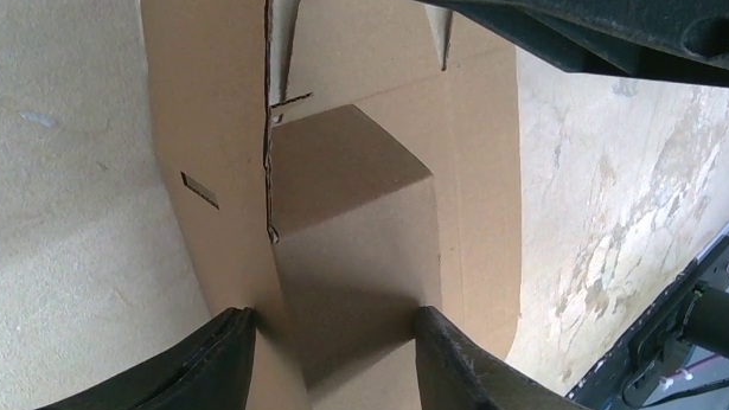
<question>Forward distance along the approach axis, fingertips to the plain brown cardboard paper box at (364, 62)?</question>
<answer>about 12.1 cm</answer>
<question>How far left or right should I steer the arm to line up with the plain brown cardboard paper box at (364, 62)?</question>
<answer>right by 1.0 cm</answer>
